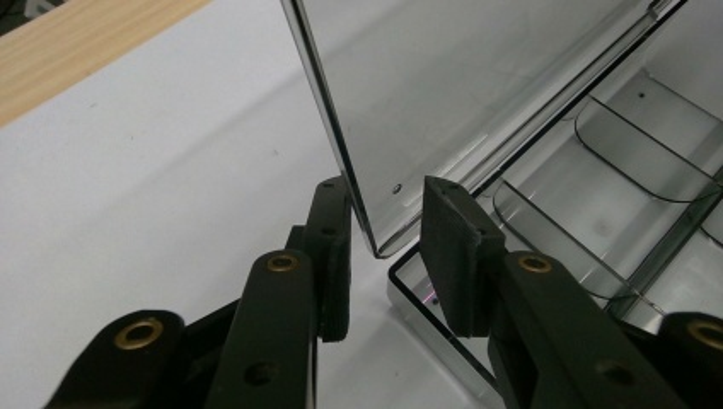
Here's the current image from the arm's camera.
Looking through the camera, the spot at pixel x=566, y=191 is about 167 mm away.
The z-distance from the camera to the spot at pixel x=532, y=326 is 63 mm.
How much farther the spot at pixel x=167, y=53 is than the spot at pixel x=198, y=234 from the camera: 42 mm.
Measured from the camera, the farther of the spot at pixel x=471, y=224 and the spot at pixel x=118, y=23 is the spot at pixel x=118, y=23.
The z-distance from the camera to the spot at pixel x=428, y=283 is 152 mm.
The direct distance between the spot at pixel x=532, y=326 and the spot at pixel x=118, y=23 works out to 301 mm.
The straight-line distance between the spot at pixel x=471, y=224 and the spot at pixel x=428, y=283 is 74 mm.
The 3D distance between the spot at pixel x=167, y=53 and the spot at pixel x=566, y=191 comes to 220 mm.
